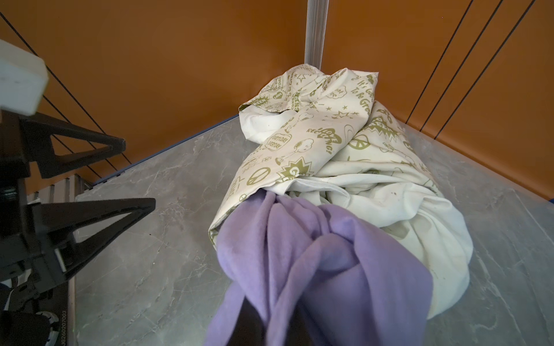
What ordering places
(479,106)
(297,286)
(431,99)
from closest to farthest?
(297,286)
(479,106)
(431,99)

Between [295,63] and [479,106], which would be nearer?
[479,106]

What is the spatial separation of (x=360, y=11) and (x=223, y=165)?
1.642ft

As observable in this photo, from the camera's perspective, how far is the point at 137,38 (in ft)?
1.256

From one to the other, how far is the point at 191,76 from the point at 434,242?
53.9 cm

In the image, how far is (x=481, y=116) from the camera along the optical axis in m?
0.392

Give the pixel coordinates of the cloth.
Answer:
(314, 254)

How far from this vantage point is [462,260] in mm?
182

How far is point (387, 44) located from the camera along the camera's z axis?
475 mm

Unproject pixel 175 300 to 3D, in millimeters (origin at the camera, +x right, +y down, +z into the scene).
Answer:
(-138, 181, 281)

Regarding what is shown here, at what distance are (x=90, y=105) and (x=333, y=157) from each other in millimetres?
486

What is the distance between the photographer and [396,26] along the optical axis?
0.445 metres

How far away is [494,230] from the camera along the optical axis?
0.314 metres

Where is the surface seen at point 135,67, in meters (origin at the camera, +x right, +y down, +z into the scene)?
(-0.284, -0.195, 0.407)

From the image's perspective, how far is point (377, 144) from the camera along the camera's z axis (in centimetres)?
26.9

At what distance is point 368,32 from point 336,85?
286 mm

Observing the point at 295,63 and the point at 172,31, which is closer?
the point at 172,31

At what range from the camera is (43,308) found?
10.82 inches
